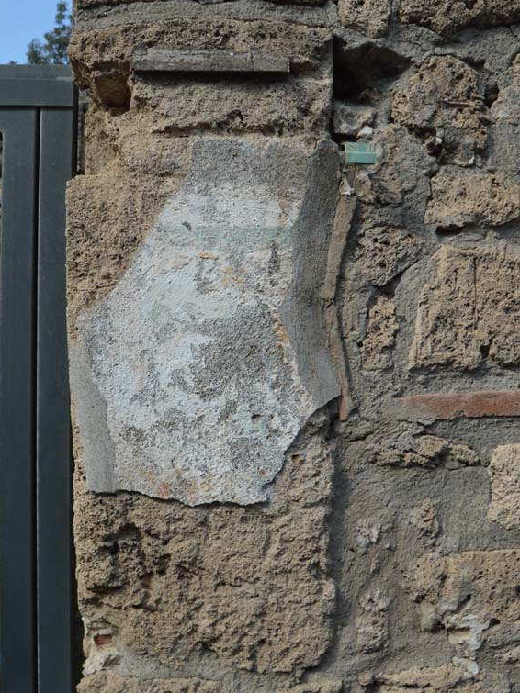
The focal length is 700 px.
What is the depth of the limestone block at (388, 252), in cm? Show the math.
Edges: (354, 254), (421, 254)
Actual size ≈ 12.3 cm
Apparent size = 421 − 354 = 67 px
Depth = focal length × actual size / apparent size = 700 × 12.3 / 67 = 128.5 cm
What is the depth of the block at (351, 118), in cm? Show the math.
Edges: (332, 119), (375, 119)
Actual size ≈ 7.9 cm
Apparent size = 375 − 332 = 43 px
Depth = focal length × actual size / apparent size = 700 × 7.9 / 43 = 128.6 cm
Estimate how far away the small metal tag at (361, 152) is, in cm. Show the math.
Edges: (343, 153), (378, 154)
Actual size ≈ 6.1 cm
Apparent size = √((378 − 343)² + (154 − 153)²) = 35 px
Depth = focal length × actual size / apparent size = 700 × 6.1 / 35 = 122.0 cm
